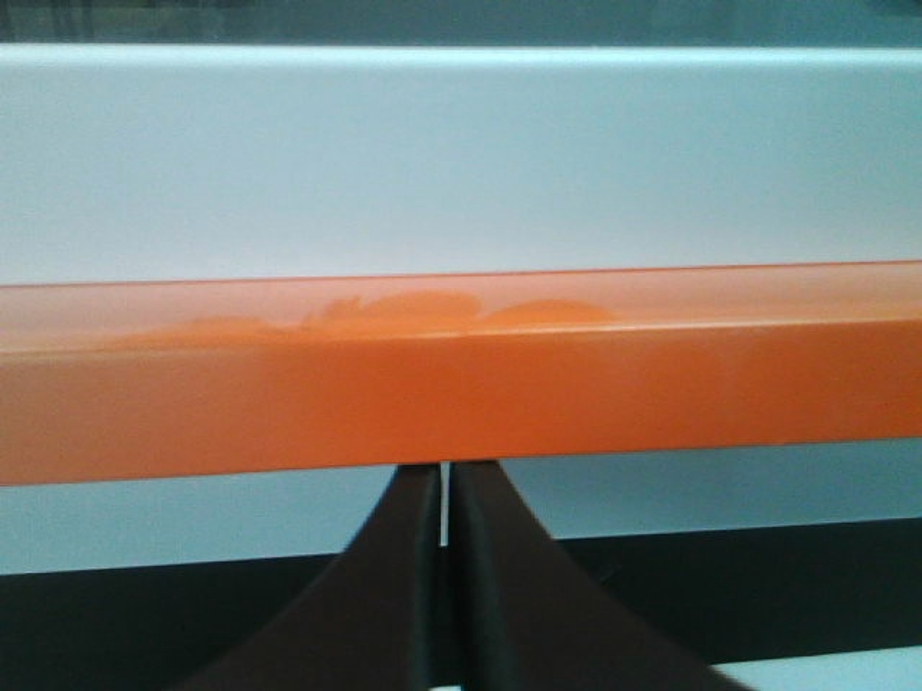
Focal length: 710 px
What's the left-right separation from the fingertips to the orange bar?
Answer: Left by 4.5 centimeters.
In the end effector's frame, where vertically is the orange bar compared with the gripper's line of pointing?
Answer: Up by 2.6 centimeters.
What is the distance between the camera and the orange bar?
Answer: Approx. 10.2 centimeters.
